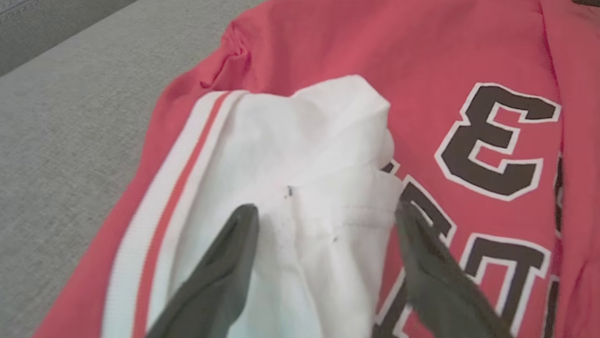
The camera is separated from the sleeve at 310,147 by 12.6 centimetres.
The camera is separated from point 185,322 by 6.9 centimetres.
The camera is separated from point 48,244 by 13.2 centimetres.
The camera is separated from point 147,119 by 17.5 centimetres.
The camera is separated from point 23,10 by 33.5 centimetres.
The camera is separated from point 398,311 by 11.1 centimetres.
